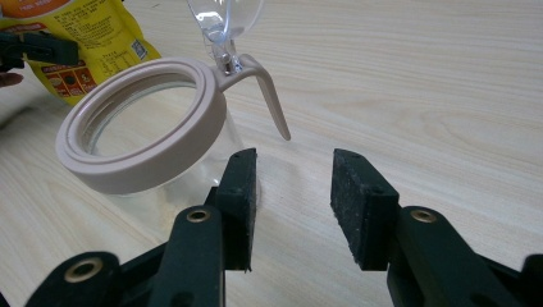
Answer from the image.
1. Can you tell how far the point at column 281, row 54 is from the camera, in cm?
approx. 30.5 cm
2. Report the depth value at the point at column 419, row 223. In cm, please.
approx. 6.7 cm
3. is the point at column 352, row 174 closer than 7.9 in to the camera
yep
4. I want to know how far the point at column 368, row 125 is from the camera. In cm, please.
approx. 21.7 cm
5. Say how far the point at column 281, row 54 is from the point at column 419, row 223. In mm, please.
approx. 270 mm
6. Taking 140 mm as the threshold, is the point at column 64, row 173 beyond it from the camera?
yep
